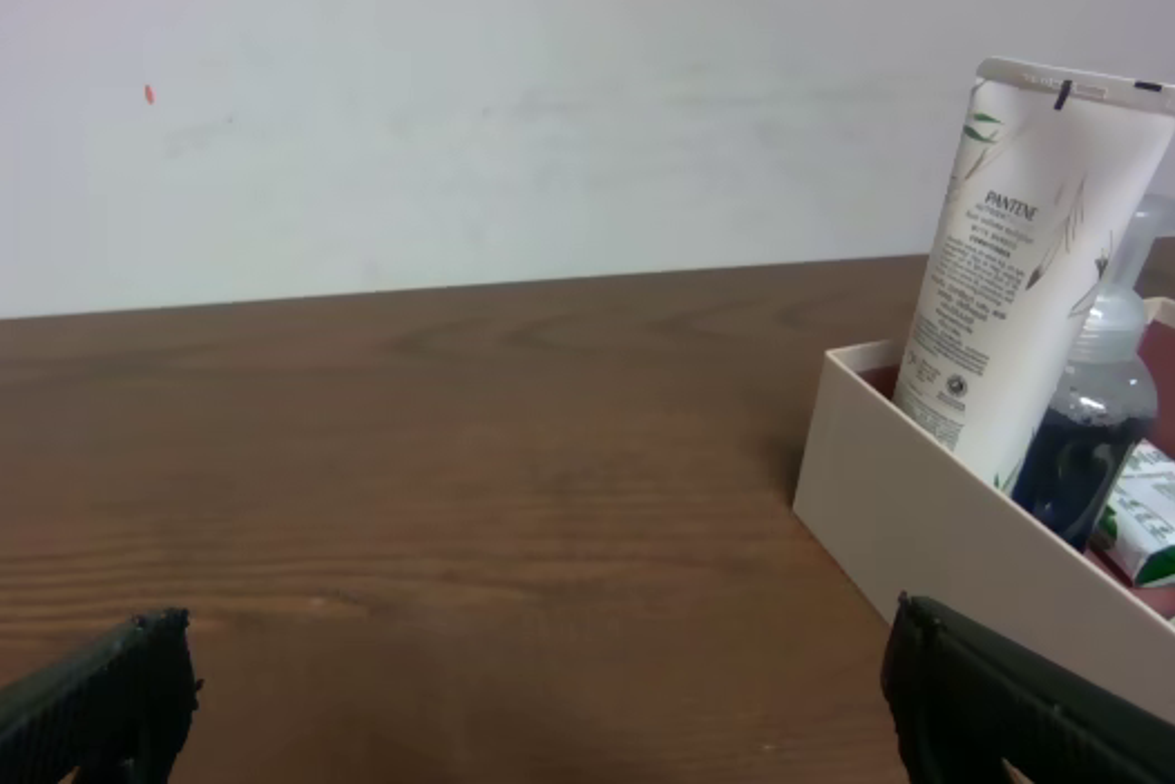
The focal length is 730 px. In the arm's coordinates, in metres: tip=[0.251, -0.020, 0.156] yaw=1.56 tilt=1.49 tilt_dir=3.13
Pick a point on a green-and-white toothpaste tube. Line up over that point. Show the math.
Green-and-white toothpaste tube: at (1066, 132)
Spot straight below the gripper: below the image
Error right in the image ≈ 0.168 m
Error up in the image ≈ 0.167 m
Image right, in the arm's axes = (cos(yaw), sin(yaw)) = (cos(1.56), sin(1.56)) = (0.011, 1.000)
Image up, in the arm's axes = (-sin(yaw), cos(yaw)) = (-1.000, 0.011)
Move = error right × image right + error up × image up = 0.168 × (0.011, 1.000) + 0.167 × (-1.000, 0.011) = (-0.165, 0.170) m
New position = tip + move = (0.251, -0.020) + (-0.165, 0.170) = (0.086, 0.150) m
Length of the move = √((-0.165)² + 0.170²) = 0.237 m
Lined up before moving (within 0.02 m)? 0.237 ≥ 0.02, so no
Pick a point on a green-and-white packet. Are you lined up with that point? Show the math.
Green-and-white packet: at (1167, 528)
Spot straight below the gripper: below the image
Error right in the image ≈ 0.270 m
Error up in the image ≈ 0.167 m
Image right, in the arm's axes = (cos(yaw), sin(yaw)) = (cos(1.56), sin(1.56)) = (0.011, 1.000)
Image up, in the arm's axes = (-sin(yaw), cos(yaw)) = (-1.000, 0.011)
Move = error right × image right + error up × image up = 0.270 × (0.011, 1.000) + 0.167 × (-1.000, 0.011) = (-0.164, 0.272) m
New position = tip + move = (0.251, -0.020) + (-0.164, 0.272) = (0.087, 0.252) m
Length of the move = √((-0.164)² + 0.272²) = 0.318 m
Lined up (within 0.02 m)? 0.318 ≥ 0.02, so no
